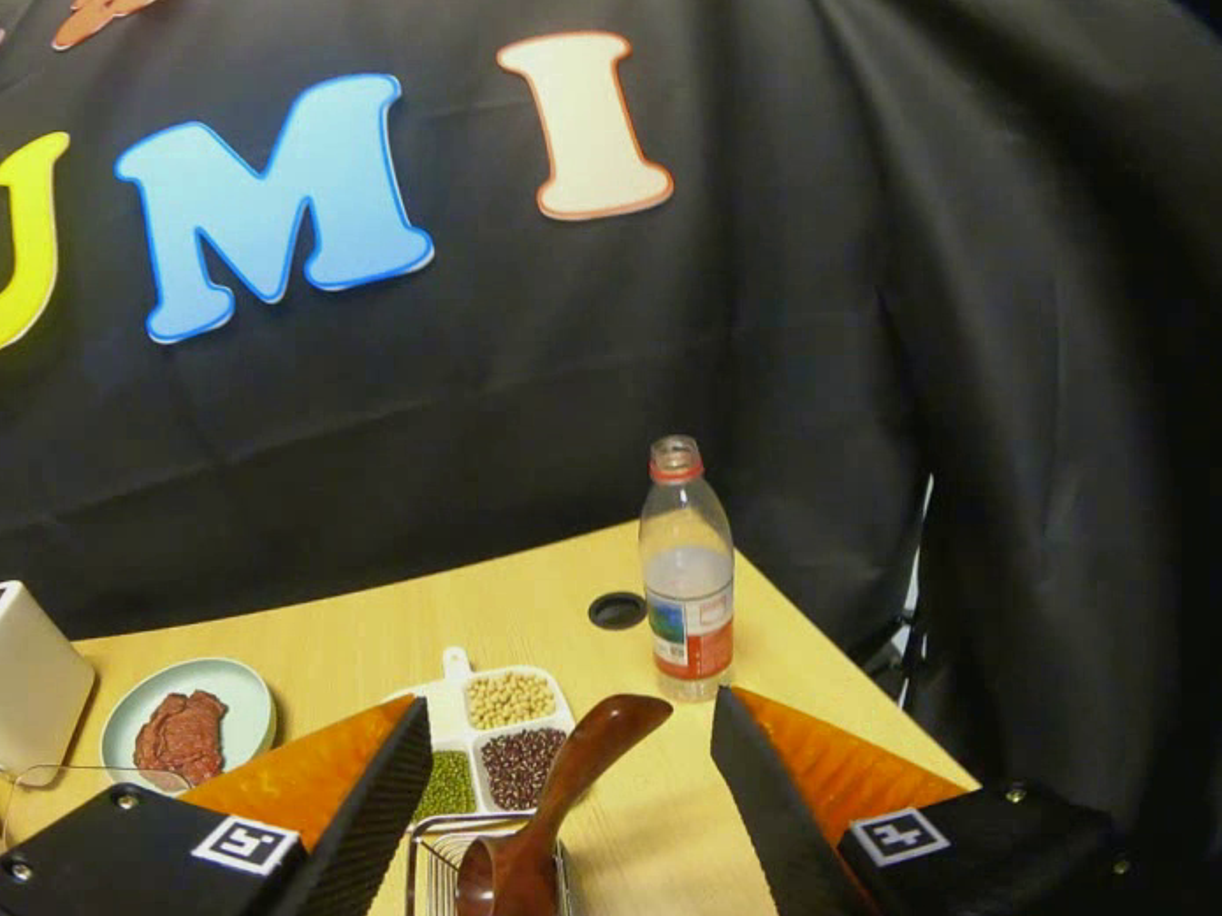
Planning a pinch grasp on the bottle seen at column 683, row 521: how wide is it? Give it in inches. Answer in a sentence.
The bottle seen at column 683, row 521 is approximately 2.1 in in width.
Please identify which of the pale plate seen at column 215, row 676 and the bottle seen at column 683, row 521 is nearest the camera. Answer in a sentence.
For the pale plate seen at column 215, row 676 versus the bottle seen at column 683, row 521, closer to the camera is the bottle.
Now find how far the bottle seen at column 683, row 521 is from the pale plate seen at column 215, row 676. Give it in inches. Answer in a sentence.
distance from the pale plate seen at column 215, row 676 to the bottle seen at column 683, row 521 is roughly 18.5 in
